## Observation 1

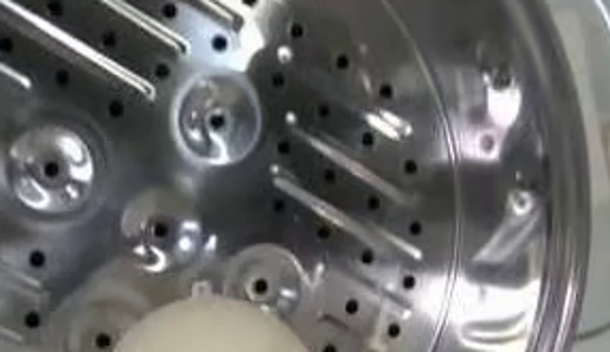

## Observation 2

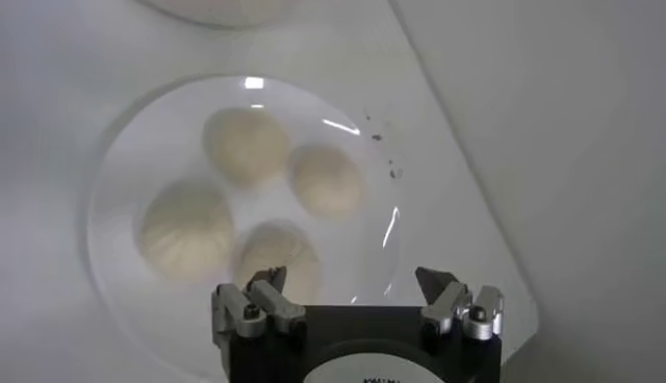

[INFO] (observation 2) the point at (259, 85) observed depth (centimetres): 39
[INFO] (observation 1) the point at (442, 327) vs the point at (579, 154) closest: point at (579, 154)
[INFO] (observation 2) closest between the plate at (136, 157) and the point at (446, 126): plate at (136, 157)
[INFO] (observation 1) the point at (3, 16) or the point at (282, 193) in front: point at (3, 16)
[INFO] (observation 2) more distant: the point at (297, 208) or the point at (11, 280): point at (297, 208)
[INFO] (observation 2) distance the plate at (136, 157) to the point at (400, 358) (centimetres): 29
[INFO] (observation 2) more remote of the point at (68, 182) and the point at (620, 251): point at (620, 251)
